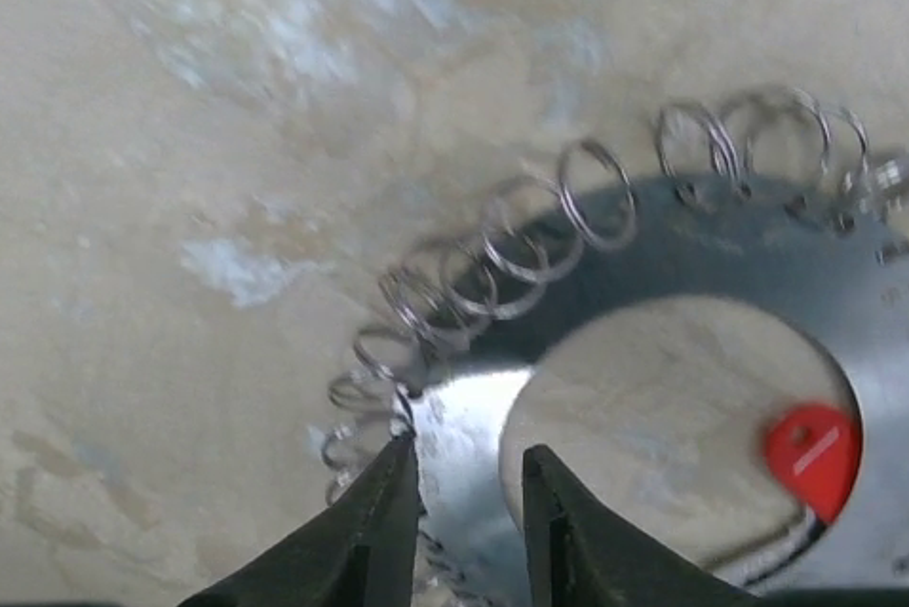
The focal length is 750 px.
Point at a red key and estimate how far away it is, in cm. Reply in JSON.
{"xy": [811, 450], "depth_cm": 18.1}
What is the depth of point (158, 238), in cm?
16.8
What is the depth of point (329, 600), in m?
0.070
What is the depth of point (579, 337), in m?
0.174
